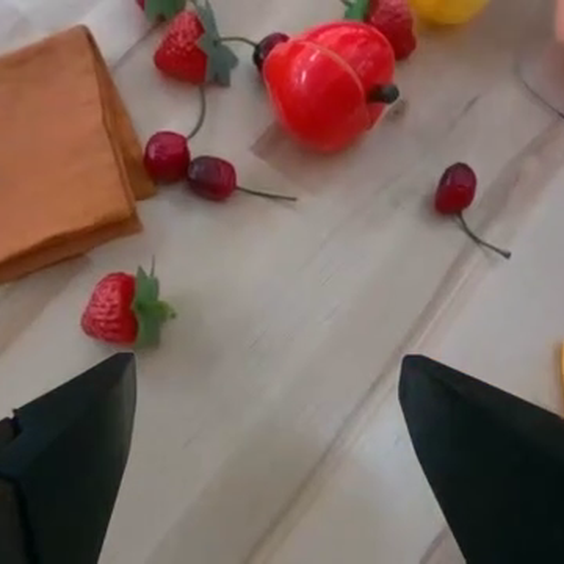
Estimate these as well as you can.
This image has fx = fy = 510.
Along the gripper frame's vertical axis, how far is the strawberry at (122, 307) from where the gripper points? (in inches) 1.0 in down
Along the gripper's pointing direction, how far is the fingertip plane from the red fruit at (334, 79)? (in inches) 5.6 in
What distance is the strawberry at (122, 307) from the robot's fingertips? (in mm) 117 mm
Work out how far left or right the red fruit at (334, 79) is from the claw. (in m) 0.038 m right
